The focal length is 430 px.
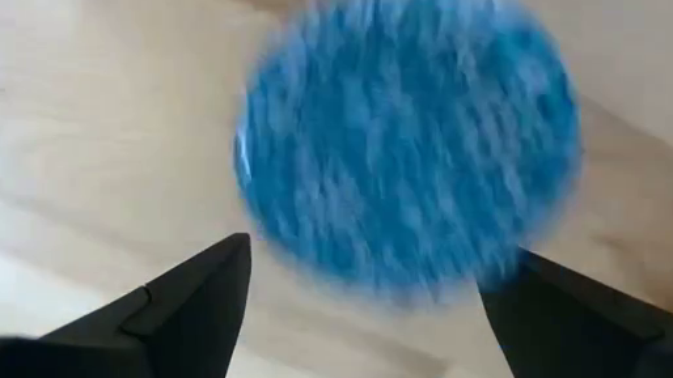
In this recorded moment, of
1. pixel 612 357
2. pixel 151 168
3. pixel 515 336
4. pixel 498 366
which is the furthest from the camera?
pixel 498 366

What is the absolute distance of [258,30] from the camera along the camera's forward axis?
98 millimetres

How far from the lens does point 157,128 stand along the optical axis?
0.108 metres

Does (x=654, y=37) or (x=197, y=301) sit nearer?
(x=197, y=301)

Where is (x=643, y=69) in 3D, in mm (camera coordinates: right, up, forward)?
(73, 28, 102)

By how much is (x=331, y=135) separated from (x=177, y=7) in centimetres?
5.3

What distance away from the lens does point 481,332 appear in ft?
0.448

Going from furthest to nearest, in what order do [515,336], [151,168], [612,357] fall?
[151,168] → [515,336] → [612,357]

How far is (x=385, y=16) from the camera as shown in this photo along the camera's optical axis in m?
0.070

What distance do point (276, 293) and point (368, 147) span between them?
0.073 meters

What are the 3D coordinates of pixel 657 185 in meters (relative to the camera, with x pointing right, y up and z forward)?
(0.086, 0.001, 0.115)

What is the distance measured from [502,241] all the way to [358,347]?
7.8 centimetres

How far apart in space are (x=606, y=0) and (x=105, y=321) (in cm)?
11.8

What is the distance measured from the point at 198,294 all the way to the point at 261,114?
0.109 ft

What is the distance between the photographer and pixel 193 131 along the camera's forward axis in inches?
4.26

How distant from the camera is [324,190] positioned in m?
0.075

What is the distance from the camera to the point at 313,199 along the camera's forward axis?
0.247 ft

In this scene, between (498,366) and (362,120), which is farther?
(498,366)

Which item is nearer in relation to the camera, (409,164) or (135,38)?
(409,164)

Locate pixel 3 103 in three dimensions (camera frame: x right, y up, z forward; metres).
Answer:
(-0.085, 0.022, 0.105)

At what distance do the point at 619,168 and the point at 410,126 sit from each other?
74mm

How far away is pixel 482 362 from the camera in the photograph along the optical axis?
0.142 m

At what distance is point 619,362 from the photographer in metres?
0.063
